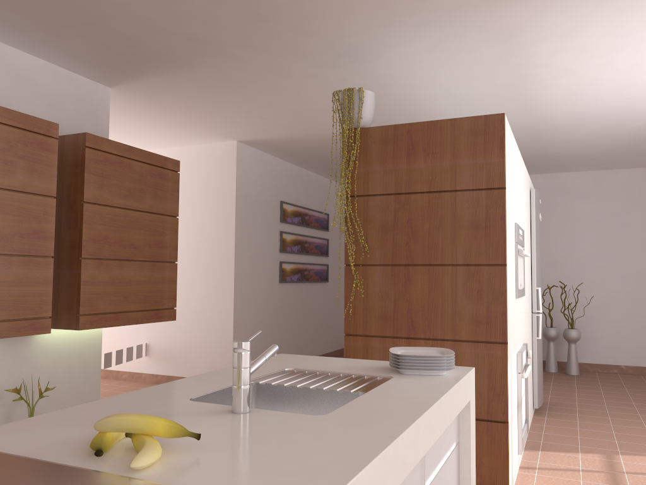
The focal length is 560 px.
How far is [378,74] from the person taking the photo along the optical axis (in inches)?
148

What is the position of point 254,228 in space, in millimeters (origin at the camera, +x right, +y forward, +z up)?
(-727, 5942, 144)

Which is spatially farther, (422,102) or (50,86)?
(422,102)

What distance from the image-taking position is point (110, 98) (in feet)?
14.3

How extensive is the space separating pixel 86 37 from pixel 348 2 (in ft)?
5.10

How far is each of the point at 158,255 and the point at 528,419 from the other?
2.81m

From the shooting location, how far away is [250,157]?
19.3ft

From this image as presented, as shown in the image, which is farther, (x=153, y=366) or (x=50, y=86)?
(x=153, y=366)

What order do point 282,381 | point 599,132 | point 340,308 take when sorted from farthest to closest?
1. point 340,308
2. point 599,132
3. point 282,381

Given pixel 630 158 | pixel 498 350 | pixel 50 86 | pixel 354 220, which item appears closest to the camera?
pixel 498 350

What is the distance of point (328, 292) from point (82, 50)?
496cm

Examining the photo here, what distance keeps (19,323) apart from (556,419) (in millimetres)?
3967

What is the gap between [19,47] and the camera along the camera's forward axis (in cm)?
337

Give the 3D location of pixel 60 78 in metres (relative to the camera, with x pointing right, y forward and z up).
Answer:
(-1.73, 3.70, 1.08)

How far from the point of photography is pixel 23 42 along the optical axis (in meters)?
3.31

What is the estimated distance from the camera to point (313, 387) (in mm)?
1720

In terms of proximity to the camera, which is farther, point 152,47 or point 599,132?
point 599,132

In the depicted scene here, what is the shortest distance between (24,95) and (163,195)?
42.3 inches

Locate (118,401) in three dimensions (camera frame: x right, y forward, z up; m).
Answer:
(-0.53, 1.46, -0.42)

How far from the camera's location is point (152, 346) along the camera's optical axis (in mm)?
5919

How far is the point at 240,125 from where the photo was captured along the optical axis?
16.6 feet

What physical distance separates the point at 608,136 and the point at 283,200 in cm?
345

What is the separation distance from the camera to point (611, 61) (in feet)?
11.5
